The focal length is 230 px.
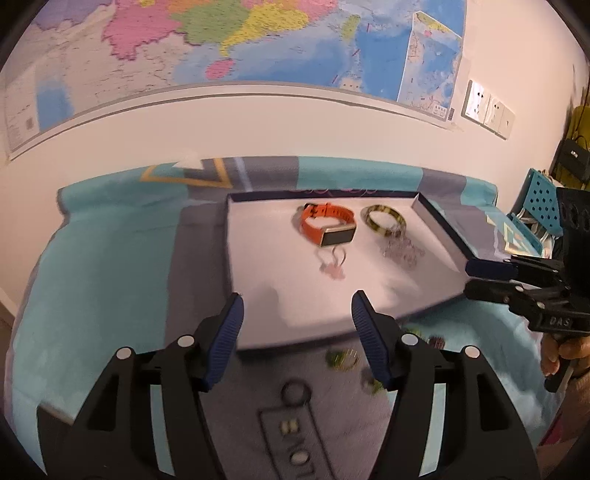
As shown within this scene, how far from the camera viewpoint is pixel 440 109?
318 millimetres

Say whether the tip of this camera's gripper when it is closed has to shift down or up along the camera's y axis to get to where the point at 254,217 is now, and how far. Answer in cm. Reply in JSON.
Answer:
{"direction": "up", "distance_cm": 6.0}

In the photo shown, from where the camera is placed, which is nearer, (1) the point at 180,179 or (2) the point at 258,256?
(2) the point at 258,256

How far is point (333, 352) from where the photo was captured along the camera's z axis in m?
0.168

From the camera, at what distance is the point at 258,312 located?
0.609 ft

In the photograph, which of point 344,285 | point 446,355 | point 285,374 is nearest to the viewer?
point 446,355

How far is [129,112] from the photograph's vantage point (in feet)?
0.721

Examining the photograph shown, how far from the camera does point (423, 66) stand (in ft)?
0.840

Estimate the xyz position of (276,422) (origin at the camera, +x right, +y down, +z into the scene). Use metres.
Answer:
(-0.015, 0.130, 0.121)

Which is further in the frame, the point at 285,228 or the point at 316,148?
the point at 316,148

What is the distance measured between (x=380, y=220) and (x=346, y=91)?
20.0 centimetres

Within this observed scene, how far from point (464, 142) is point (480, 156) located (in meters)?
0.094

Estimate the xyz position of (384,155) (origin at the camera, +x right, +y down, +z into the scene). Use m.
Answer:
(0.158, -0.148, 0.367)

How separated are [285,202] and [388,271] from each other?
0.492 feet

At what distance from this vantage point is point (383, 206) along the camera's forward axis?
31.8 centimetres

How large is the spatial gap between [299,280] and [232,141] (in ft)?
0.722

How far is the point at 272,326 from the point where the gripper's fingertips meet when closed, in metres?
0.064

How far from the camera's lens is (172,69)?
0.663ft

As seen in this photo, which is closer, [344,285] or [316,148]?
[344,285]

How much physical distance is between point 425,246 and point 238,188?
28.5cm

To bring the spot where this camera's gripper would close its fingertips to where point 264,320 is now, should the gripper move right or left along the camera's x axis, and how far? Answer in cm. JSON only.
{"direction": "left", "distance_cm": 2.7}

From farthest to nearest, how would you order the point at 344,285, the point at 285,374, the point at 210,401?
the point at 344,285
the point at 285,374
the point at 210,401

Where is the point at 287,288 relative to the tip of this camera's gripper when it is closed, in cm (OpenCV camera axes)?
(-0.8, 1.2, 7.7)

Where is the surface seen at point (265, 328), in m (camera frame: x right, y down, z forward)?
(-0.026, 0.075, 0.176)

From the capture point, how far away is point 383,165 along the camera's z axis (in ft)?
1.210

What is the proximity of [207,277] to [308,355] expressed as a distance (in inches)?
4.66

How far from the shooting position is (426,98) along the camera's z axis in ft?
0.986
